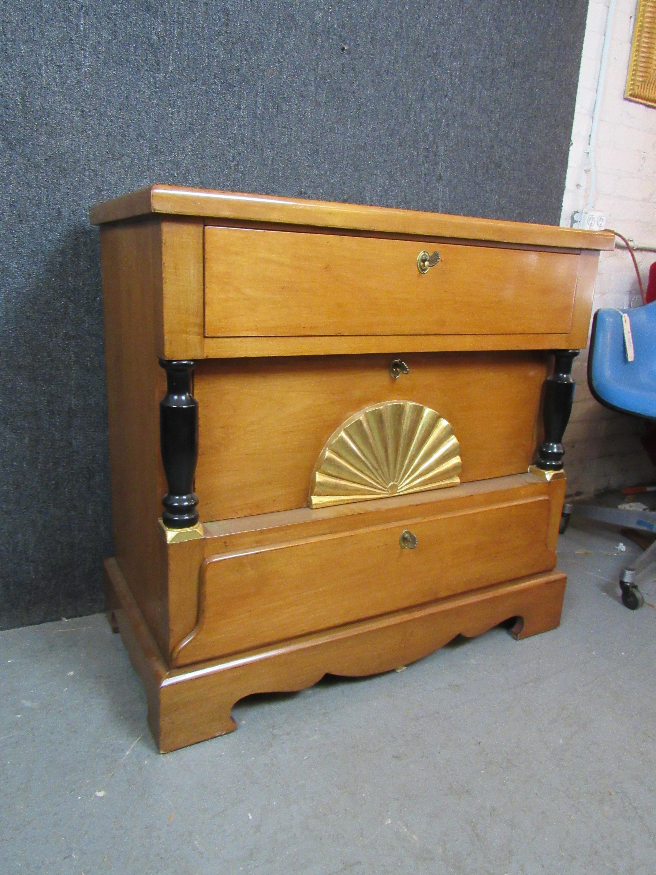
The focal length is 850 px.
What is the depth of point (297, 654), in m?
1.607
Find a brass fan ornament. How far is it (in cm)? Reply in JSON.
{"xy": [387, 455], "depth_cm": 168.4}
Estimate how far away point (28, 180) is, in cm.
169.2
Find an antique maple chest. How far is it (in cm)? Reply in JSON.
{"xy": [327, 435], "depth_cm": 161.2}
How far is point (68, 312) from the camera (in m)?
1.787
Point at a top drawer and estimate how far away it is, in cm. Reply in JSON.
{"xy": [378, 286], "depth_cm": 152.9}
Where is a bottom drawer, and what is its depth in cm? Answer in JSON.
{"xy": [362, 572], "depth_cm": 165.3}
